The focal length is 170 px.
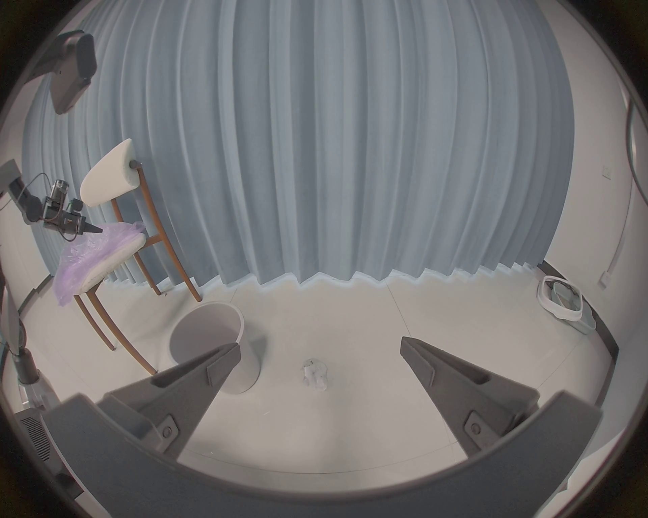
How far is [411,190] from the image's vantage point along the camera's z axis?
633mm

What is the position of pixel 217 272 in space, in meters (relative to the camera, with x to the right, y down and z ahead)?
(-0.594, 0.070, 0.899)

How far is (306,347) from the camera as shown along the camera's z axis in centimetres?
59.3

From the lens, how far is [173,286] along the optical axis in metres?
0.854

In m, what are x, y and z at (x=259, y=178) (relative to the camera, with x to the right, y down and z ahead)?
(-0.249, -0.320, 0.623)

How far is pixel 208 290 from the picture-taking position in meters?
0.844

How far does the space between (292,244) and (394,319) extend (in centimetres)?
54.6

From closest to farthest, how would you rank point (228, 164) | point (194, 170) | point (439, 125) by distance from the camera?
point (439, 125)
point (194, 170)
point (228, 164)

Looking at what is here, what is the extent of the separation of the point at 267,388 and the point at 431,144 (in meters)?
1.036

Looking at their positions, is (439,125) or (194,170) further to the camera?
(194,170)

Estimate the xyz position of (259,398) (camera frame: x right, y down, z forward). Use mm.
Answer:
(-198, 432, 439)

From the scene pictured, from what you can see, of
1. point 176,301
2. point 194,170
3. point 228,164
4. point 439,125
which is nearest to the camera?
point 439,125

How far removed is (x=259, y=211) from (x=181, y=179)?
15.83 inches

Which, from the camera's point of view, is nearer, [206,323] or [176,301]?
[206,323]

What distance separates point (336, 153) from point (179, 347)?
798mm

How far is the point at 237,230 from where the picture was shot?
2.561 ft

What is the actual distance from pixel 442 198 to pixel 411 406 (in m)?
0.763

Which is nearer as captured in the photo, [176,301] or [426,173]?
[426,173]

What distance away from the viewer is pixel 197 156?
0.526 m

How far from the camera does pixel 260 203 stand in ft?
2.209

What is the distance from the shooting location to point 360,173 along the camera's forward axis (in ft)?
1.929

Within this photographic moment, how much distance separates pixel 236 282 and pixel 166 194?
562 millimetres

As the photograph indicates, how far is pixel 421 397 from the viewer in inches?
15.90
